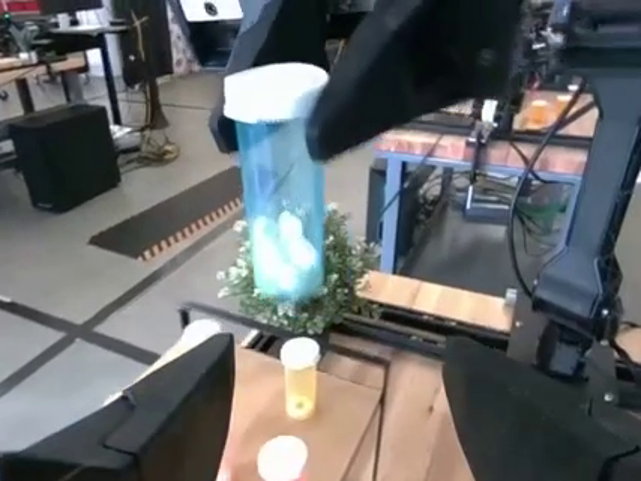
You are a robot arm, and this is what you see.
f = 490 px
How much further along its pointing direction must the tool tip go to reach the level of the pale blue-green medicine bottle near [278, 196]? Answer: 0.9 inches.
Does the pale blue-green medicine bottle near [278, 196] appear on the right-hand side relative to the gripper? Answer: No.
